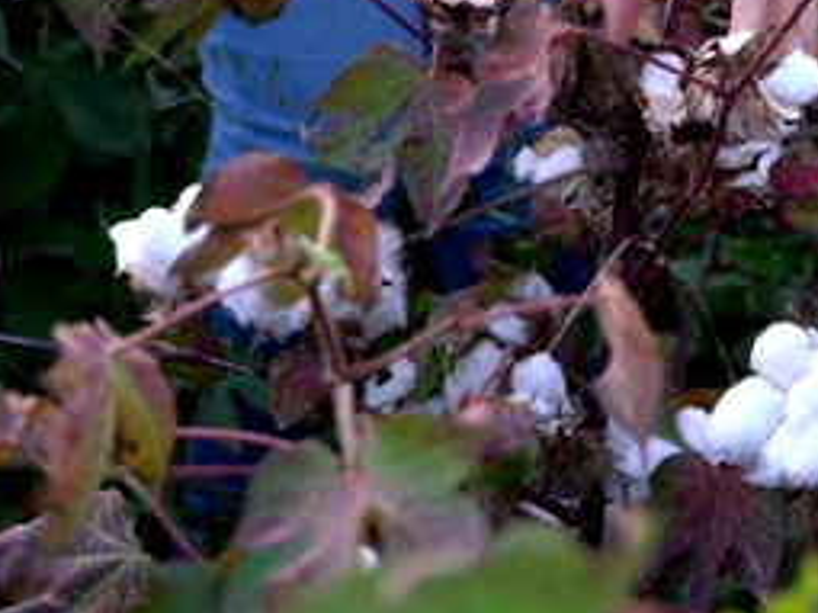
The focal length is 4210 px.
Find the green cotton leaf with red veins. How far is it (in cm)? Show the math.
Pixel: (354, 511)
Endpoints: (222, 563), (476, 463)
Size in the image = √((476 - 222)² + (563 - 463)²) = 273 px
Real size ≈ 10.6 cm
Depth = focal length · real size / size in the image = 4210 · 10.6 / 273 = 163.5 cm
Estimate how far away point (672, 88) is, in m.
2.09
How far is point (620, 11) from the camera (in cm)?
214.2
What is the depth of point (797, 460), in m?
2.02
